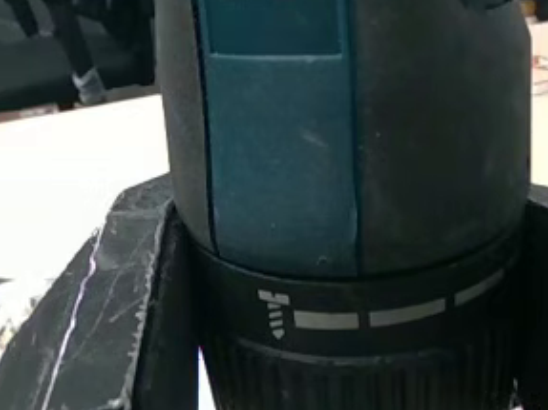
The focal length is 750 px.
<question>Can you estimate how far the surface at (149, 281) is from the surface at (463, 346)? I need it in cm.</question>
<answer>3 centimetres.</answer>
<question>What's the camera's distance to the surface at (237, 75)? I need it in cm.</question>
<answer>7 centimetres.</answer>
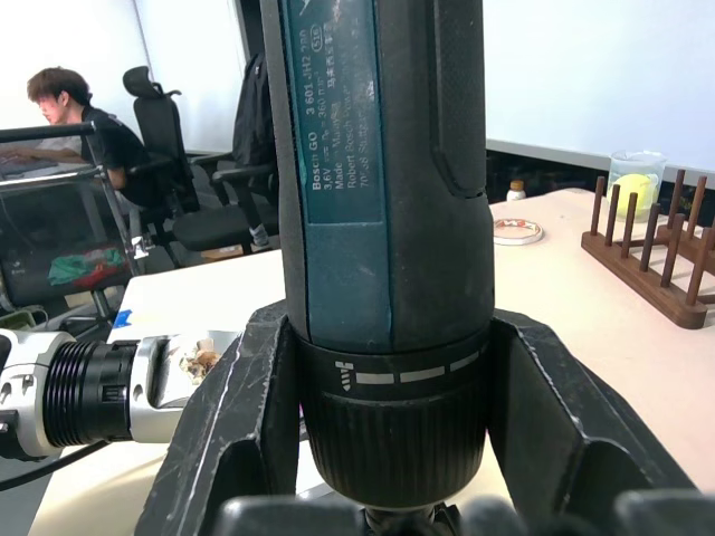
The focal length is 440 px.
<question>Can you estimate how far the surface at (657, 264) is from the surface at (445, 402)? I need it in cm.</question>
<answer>56 centimetres.</answer>
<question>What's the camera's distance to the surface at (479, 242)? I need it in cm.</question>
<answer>7 centimetres.</answer>
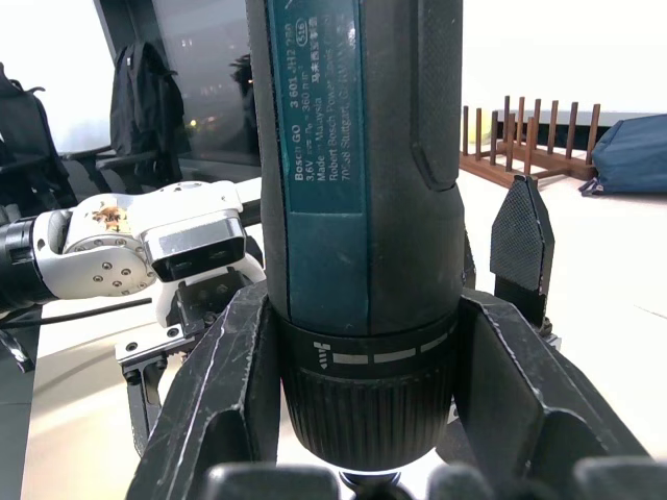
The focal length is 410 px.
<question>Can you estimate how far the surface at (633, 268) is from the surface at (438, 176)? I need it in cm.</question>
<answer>38 centimetres.</answer>
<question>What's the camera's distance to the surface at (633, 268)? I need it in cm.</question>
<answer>36 centimetres.</answer>
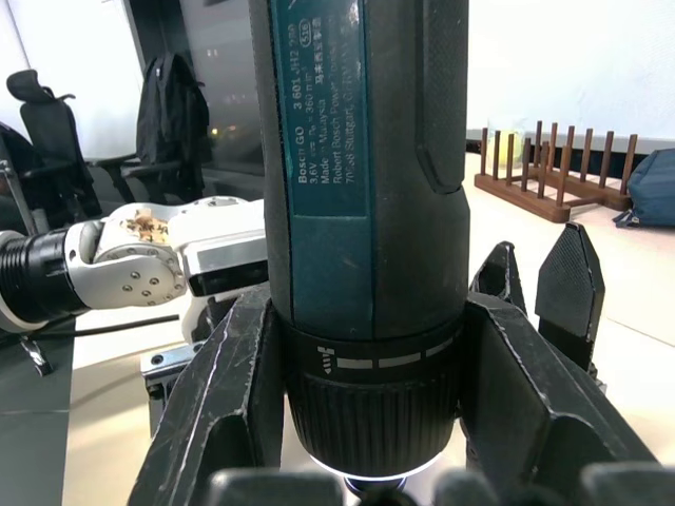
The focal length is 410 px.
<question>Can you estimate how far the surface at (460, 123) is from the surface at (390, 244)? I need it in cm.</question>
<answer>2 centimetres.</answer>
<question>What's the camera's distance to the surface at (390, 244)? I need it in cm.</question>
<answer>6 centimetres.</answer>
